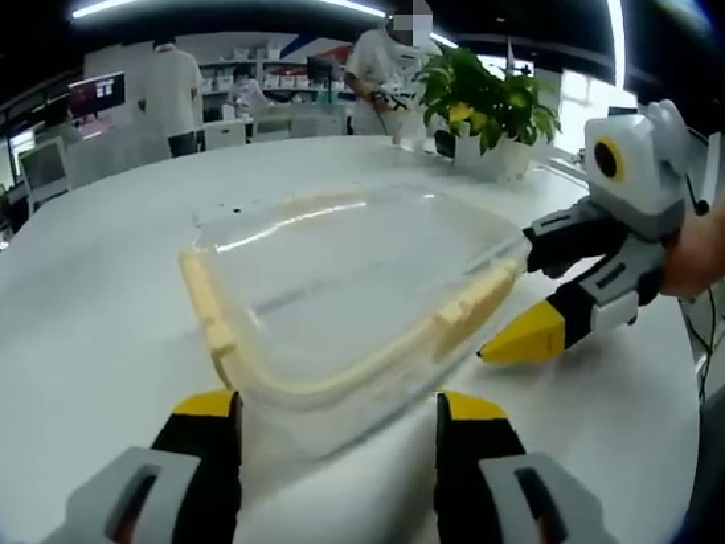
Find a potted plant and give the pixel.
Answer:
(484, 101)

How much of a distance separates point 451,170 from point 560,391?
1.964 feet

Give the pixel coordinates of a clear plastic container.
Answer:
(345,287)

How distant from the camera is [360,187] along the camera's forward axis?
0.431 meters

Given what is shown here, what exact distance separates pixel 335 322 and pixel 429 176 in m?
0.454

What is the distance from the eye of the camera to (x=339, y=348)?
15.5cm

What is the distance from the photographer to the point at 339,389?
2.71 inches

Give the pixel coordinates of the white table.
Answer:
(54, 281)

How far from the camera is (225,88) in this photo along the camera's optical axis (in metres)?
3.695

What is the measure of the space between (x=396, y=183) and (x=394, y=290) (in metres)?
0.311

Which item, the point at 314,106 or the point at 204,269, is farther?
the point at 314,106

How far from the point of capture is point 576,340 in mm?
115

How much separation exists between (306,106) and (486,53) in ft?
14.359

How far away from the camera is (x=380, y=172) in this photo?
52.7cm

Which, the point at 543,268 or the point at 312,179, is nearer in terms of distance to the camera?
the point at 543,268

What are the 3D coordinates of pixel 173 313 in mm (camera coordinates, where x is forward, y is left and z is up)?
(168, 135, -31)

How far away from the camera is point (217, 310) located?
0.251 feet

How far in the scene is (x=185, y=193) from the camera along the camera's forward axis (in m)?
0.376

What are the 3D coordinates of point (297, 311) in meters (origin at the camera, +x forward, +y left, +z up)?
(0.175, 0.042, -0.026)

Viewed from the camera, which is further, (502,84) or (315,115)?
(315,115)
